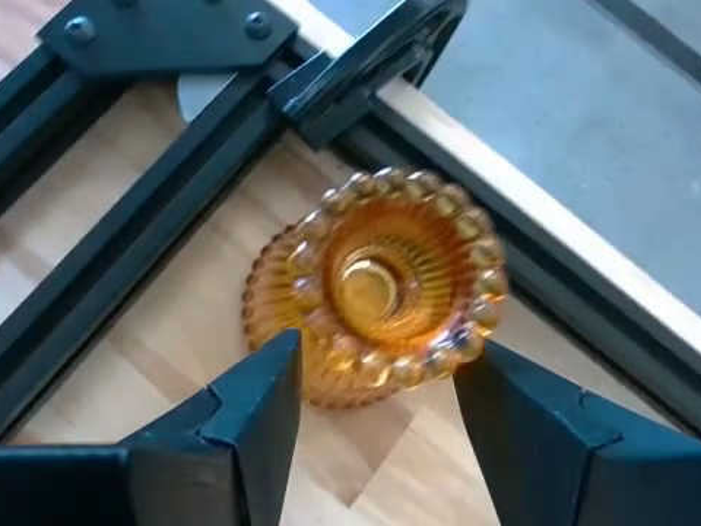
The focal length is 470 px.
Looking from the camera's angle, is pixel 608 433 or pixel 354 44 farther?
pixel 354 44

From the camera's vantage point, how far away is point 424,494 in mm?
163

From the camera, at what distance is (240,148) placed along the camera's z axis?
0.156 meters

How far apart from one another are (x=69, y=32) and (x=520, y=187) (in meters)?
0.165

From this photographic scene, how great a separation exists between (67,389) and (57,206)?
0.063m

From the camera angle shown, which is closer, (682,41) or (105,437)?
(105,437)

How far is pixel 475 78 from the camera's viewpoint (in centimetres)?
115.3

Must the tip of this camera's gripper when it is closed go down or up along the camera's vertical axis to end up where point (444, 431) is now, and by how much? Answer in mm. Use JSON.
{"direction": "down", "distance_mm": 40}

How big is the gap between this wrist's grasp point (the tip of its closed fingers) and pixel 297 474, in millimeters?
75

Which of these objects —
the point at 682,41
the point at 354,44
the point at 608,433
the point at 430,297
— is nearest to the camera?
the point at 608,433

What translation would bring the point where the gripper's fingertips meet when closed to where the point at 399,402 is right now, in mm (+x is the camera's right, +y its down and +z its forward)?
(10, 29, 58)

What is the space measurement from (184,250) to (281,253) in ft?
0.126

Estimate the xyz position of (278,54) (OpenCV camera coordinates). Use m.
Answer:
(-0.025, -0.071, 0.161)

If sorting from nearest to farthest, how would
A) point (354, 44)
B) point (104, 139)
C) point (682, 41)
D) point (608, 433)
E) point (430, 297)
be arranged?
point (608, 433), point (430, 297), point (354, 44), point (104, 139), point (682, 41)

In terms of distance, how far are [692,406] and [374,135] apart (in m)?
0.151

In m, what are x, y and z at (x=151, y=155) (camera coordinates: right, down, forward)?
(-0.072, -0.039, 0.169)

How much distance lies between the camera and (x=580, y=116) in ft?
3.869

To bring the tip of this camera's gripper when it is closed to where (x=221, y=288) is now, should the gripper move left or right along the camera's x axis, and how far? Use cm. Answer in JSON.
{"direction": "left", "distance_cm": 5.3}

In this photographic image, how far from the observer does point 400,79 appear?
180mm

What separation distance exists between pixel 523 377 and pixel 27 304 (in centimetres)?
13.9

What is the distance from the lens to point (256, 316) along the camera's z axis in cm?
15.4

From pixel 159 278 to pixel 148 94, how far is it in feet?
0.226

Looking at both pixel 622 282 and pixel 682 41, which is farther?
pixel 682 41

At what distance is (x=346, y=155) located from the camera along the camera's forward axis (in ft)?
0.570

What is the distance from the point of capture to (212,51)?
155mm

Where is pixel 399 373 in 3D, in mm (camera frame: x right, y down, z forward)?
(8, 19, 81)

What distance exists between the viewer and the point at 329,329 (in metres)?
0.084
